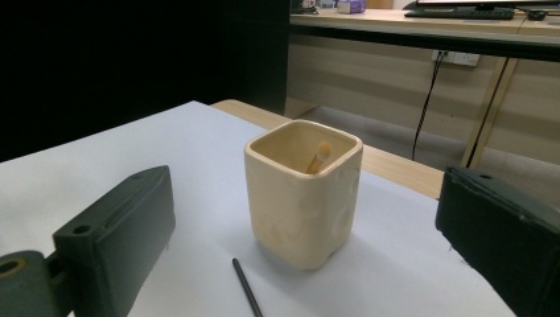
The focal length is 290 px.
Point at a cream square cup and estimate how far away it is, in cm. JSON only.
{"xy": [303, 190], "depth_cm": 20.8}
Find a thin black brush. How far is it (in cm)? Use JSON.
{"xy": [246, 289], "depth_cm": 24.7}
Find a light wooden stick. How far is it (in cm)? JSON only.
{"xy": [320, 156], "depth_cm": 18.9}
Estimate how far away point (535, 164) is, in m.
1.161
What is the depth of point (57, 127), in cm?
81.4
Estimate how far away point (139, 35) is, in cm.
91.9
